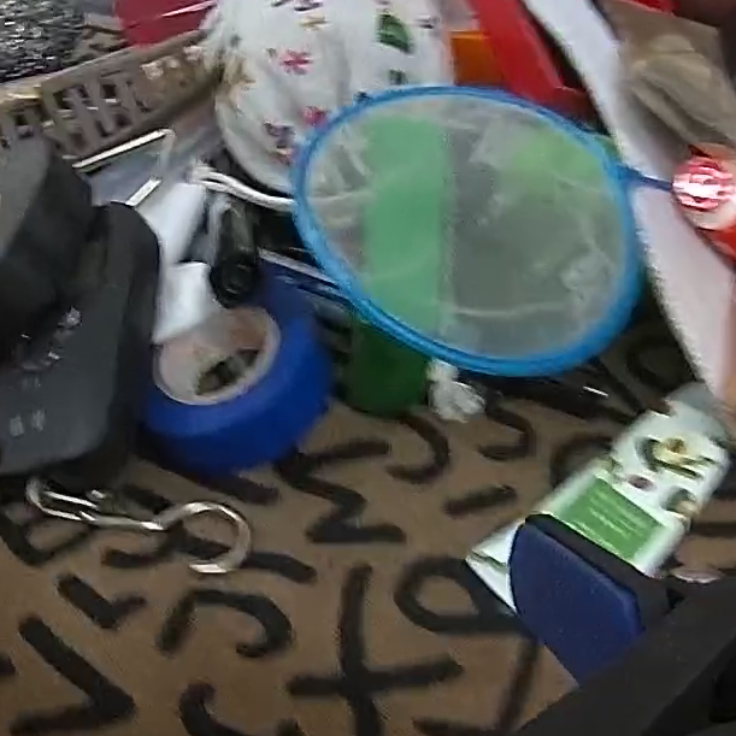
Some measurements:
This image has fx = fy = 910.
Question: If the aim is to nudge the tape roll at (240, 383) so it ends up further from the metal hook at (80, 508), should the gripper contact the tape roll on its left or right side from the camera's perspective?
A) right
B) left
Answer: B)

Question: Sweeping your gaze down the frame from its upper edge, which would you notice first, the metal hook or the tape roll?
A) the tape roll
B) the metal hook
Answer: A)

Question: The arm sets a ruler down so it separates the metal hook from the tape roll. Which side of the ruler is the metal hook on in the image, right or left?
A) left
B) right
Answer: A)

